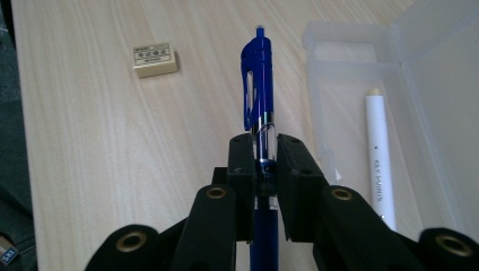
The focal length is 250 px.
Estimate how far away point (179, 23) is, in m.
0.221
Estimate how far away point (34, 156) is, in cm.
16.5
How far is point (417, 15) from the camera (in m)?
0.189
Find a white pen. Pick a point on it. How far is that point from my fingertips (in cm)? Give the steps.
Where the fingertips would meet: pixel (258, 154), depth ≈ 11.2 cm
White pen: pixel (380, 153), depth ≈ 17.0 cm
Forward = object depth - fingertip depth = 17.0 - 11.2 = 5.8 cm
Right of the fingertips ≈ 9.0 cm
Down from the fingertips ≈ 0.3 cm
Distance = √(forward² + right² + down²) = √(5.8² + 9.0² + 0.3²) = 10.7 cm
